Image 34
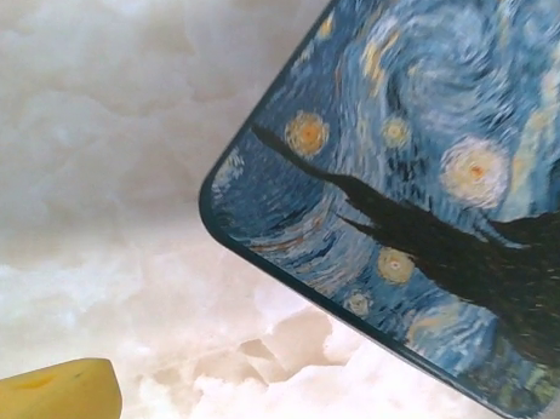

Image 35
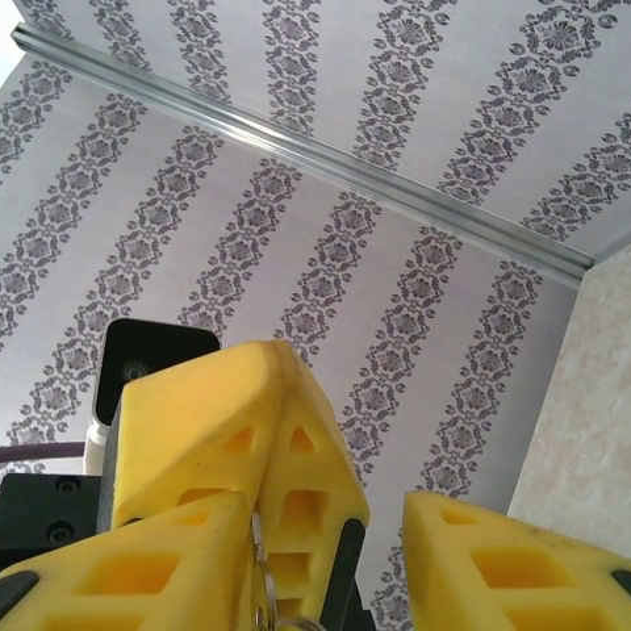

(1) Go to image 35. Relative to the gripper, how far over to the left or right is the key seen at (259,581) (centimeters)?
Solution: left by 1.3cm
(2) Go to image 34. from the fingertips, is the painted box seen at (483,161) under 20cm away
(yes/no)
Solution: yes
